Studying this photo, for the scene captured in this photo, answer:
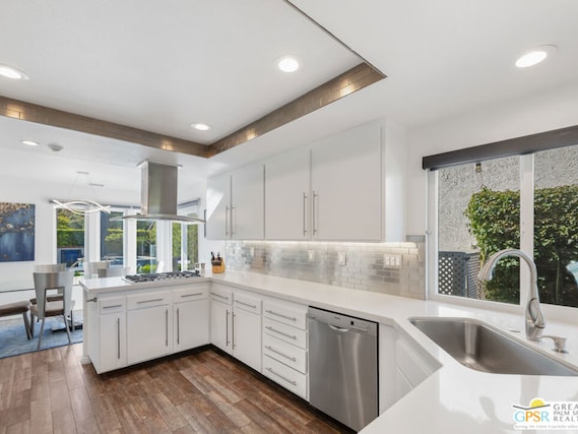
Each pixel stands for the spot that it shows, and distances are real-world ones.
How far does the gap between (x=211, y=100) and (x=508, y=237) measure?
7.70ft

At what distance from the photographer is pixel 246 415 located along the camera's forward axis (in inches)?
87.7

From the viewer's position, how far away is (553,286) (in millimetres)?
1848

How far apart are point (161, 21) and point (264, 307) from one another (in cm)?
224

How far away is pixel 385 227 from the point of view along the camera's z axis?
218 centimetres

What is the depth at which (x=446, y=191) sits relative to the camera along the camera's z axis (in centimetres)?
236

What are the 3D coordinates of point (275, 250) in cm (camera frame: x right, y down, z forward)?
(-17, 42, 359)

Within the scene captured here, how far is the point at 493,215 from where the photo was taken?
83.9 inches

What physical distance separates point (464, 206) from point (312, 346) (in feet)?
5.19

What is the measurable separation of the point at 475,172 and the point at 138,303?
3.28 metres

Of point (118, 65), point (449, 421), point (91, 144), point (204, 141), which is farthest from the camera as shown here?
point (204, 141)

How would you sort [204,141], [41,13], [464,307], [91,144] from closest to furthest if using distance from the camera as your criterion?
[41,13] < [464,307] < [91,144] < [204,141]

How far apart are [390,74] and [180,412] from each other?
2.80 meters

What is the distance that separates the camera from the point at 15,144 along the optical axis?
2672mm

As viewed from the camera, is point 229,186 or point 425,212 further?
point 229,186

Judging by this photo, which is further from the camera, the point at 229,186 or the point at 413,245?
the point at 229,186

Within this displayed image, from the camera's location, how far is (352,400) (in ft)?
6.49

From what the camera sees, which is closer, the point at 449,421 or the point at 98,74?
the point at 449,421

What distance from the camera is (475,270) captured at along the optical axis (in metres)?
2.20

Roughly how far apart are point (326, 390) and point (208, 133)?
2508 millimetres

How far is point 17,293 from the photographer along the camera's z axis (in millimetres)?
4938

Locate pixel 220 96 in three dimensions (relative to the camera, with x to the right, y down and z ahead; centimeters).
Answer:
(-50, -89, 213)

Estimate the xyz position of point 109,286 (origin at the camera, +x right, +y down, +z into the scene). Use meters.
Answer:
(-1.78, 0.69, 2.83)
